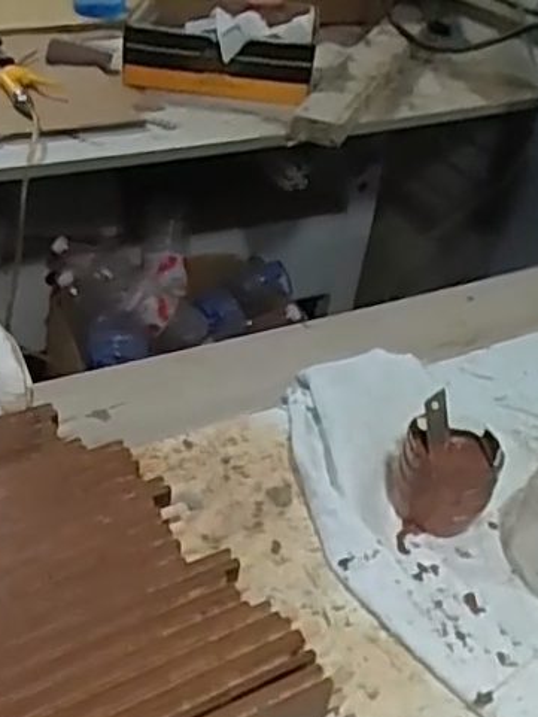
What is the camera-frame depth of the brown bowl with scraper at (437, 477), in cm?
63.4
